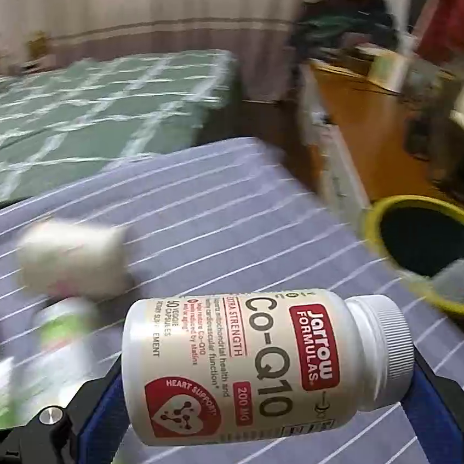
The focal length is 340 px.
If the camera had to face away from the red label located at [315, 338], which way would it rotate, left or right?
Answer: left
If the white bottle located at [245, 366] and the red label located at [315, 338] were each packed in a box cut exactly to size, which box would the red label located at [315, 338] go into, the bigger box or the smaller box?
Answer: the smaller box
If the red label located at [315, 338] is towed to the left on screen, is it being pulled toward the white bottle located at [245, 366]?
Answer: yes
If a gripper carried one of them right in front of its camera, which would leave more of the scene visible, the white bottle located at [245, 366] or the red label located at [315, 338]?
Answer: the red label
